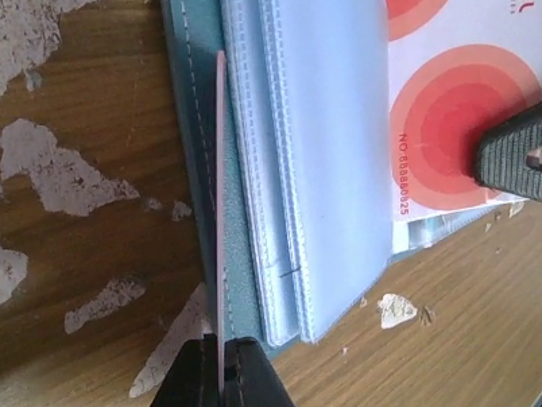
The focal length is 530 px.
[request] Looking at this photo, what's the depth of the spot at pixel (153, 372)? A rough figure will do.
[reply] 0.12 metres
[request] Say whether the spot at pixel (92, 297) is located less than 0.2 metres from the camera that shot this. Reply YES or NO.
[reply] YES
[request] So how far away from us is the spot at pixel (0, 39) in this picture? A rough figure will do.
[reply] 0.09 metres
[request] the depth at the spot at pixel (348, 194)? A rough figure will do.
[reply] 0.14 metres
[request] Checking: how far is the spot at pixel (295, 58) from my camera right now? A rough figure will do.
[reply] 0.12 metres
[request] Tell me the distance between the camera and the spot at pixel (530, 26). A rough figure will do.
[reply] 0.16 metres
